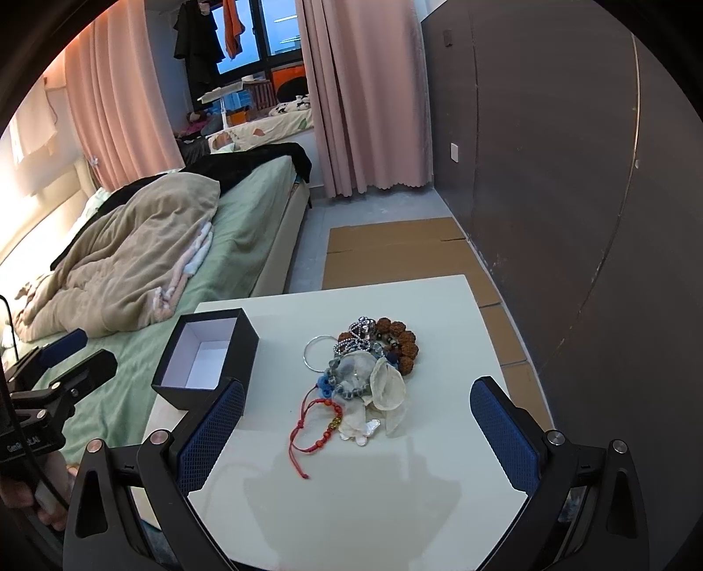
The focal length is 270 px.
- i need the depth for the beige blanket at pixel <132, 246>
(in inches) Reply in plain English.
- The camera is 19.6 inches from the beige blanket at pixel <132, 246>.
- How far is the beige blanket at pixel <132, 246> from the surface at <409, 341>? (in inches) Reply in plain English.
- Best guess: 26.7 inches.
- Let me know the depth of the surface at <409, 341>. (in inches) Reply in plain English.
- 11.4 inches, roughly.
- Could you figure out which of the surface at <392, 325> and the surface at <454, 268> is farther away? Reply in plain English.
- The surface at <454, 268> is further.
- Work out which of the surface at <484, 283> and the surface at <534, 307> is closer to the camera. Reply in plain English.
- The closer one is the surface at <534, 307>.
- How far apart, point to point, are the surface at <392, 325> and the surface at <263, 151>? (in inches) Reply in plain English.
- Approximately 46.9 inches.
